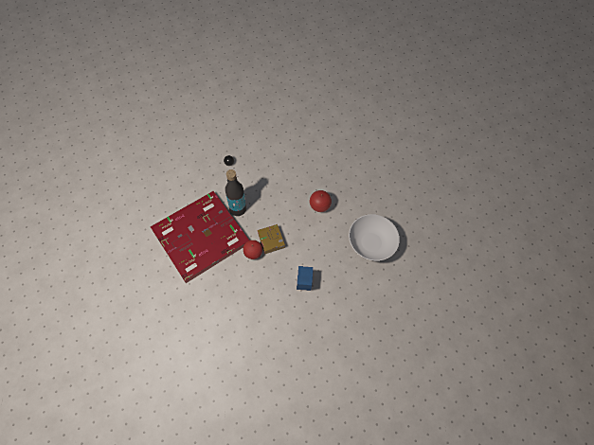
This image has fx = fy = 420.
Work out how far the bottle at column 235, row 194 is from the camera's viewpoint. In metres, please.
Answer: Roughly 1.36 meters
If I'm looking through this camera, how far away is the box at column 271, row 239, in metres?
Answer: Roughly 1.42 meters
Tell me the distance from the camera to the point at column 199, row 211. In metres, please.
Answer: Roughly 1.46 meters
